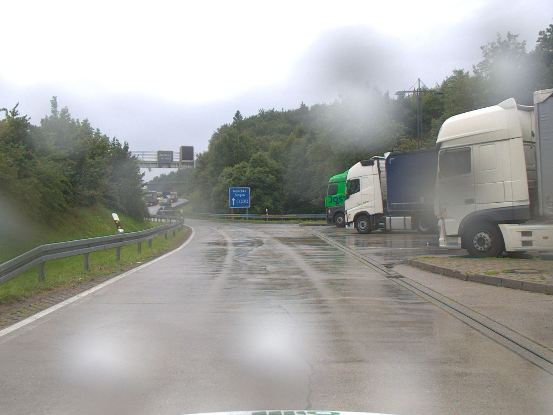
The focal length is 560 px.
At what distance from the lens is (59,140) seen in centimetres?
2282

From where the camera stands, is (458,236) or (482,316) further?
(458,236)

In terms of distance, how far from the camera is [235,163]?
3121 inches

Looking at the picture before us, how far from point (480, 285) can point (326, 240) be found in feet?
50.2

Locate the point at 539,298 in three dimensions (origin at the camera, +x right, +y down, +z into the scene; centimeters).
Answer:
(421, 138, 903)

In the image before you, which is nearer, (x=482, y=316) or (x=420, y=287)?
(x=482, y=316)

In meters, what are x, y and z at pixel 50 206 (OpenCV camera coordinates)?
(-8.12, -0.02, 19.90)

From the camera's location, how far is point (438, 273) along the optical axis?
1263cm

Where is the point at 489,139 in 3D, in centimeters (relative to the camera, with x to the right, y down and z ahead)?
(554, -168, 1458)

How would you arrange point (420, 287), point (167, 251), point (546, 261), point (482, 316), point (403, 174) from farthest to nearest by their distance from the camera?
point (403, 174) > point (167, 251) > point (546, 261) > point (420, 287) > point (482, 316)

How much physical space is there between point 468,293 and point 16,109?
16.4 meters

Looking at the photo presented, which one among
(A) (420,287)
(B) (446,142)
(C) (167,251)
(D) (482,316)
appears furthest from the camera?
(C) (167,251)

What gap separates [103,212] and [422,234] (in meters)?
16.8

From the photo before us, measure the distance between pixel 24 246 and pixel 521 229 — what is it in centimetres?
1357

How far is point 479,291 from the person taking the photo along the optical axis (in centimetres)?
1000

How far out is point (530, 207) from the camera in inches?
548

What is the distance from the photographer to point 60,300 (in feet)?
29.7

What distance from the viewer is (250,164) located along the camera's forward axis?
7263cm

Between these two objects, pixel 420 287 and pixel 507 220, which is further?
pixel 507 220

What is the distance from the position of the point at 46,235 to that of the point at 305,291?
38.3ft

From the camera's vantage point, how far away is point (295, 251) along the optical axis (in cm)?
1949

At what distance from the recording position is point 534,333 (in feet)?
22.5

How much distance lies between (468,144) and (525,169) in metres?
1.66
